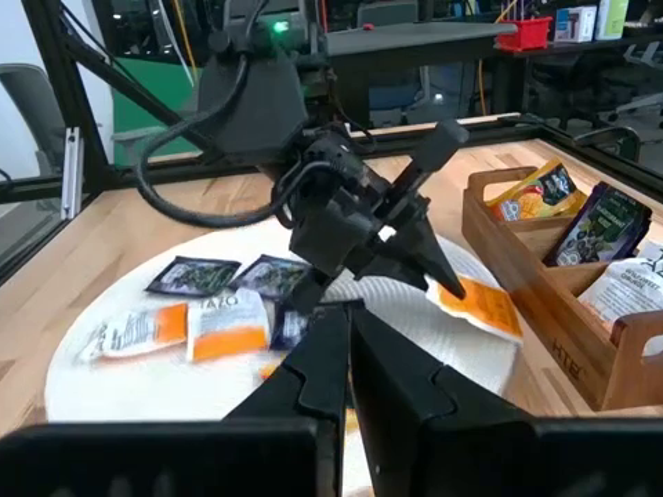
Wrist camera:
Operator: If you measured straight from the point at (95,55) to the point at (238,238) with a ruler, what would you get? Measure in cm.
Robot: The distance is about 39 cm.
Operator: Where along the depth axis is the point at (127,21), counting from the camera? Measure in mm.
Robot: About 3310 mm.
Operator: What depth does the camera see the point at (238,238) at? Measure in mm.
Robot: The camera is 518 mm from the point at (238,238).
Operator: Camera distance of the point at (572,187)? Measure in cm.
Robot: Estimated at 39 cm.
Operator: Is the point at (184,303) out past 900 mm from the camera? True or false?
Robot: False.
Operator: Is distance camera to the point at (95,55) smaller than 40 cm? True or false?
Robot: False.
